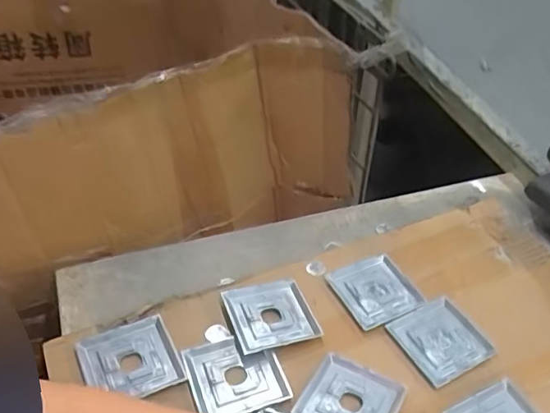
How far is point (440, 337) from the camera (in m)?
0.592
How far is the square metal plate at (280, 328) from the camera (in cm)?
59.8
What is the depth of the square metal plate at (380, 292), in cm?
63.7
